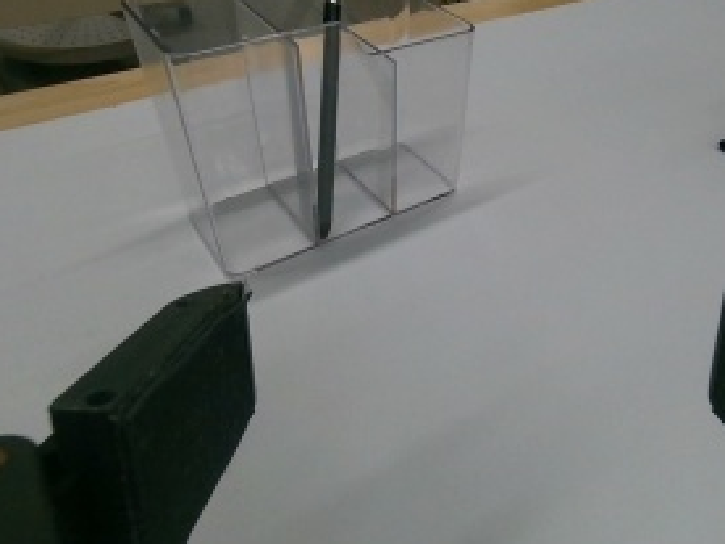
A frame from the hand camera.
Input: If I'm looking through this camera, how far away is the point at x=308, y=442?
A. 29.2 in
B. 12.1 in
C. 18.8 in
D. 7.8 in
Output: D.
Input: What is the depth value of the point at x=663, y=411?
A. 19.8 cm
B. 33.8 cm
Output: A.
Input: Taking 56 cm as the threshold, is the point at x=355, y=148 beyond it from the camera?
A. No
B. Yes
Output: A.
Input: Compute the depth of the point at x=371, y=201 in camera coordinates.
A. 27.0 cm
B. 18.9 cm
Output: A.
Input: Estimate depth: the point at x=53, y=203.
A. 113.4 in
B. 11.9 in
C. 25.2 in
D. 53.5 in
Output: B.
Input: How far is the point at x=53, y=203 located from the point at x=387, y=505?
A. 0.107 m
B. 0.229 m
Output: B.
